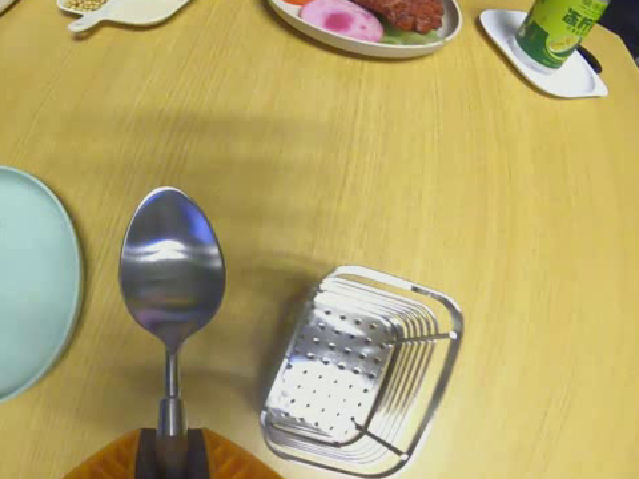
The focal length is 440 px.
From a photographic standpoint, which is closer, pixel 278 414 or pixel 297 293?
pixel 278 414

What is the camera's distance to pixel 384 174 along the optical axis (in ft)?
1.082

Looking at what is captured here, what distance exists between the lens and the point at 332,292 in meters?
0.279

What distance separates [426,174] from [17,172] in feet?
1.021

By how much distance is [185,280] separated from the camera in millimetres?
146

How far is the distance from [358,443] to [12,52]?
1.721ft

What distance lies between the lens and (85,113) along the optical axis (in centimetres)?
32.1

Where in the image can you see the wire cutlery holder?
(360,367)

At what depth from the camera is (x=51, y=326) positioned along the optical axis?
0.250 meters

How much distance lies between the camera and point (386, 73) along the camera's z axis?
0.374 meters

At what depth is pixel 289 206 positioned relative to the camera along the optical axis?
0.310 metres

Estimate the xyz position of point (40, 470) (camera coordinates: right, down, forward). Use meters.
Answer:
(-0.181, 0.189, 0.218)

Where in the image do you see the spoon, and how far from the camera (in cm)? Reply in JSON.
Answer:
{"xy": [172, 270], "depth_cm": 14.5}

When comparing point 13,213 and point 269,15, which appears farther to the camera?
point 269,15

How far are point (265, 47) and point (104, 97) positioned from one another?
6.15 inches

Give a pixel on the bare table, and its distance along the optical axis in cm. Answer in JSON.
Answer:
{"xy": [273, 155], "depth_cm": 32.4}

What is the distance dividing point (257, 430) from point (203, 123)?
264 millimetres

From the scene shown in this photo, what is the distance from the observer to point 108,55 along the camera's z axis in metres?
0.347

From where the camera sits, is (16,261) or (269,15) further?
(269,15)

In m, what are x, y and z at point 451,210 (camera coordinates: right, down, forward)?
(0.104, -0.026, 0.328)
